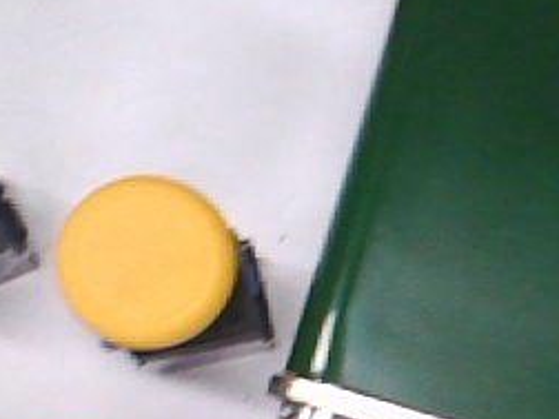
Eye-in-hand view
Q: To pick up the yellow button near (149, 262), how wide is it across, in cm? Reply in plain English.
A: The estimated width of the yellow button near (149, 262) is 3.8 cm.
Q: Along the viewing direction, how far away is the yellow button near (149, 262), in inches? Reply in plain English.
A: Relative to the camera, the yellow button near (149, 262) sits at a depth of 9.2 in.
